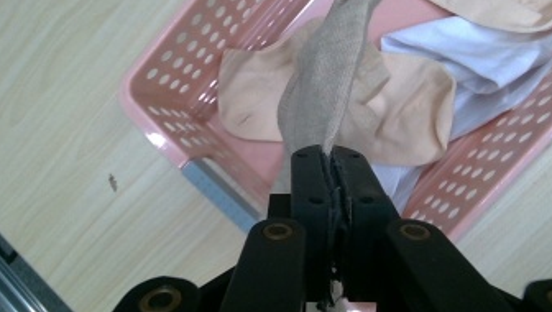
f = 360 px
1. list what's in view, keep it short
gripper, basket, socks or cloths
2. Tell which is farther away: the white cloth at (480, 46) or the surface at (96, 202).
surface at (96, 202)
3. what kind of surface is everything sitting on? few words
light wood-grain surface
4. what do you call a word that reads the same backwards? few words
a palindrome
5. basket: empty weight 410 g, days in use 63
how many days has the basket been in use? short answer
63 days
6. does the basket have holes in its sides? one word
Yes
